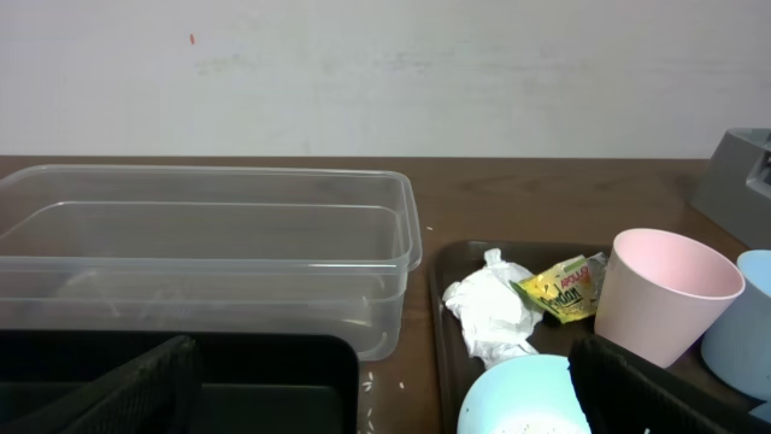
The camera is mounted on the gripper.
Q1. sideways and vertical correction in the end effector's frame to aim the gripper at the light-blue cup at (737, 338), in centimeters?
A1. 23.4 cm right, 11.4 cm down.

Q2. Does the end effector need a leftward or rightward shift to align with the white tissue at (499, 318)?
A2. Right.

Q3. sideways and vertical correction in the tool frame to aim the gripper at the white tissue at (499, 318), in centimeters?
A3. 8.8 cm right, 13.6 cm down.

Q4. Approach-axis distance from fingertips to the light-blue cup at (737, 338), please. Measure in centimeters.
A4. 12.7 cm.

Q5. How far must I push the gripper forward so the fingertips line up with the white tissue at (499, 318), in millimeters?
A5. 171 mm.

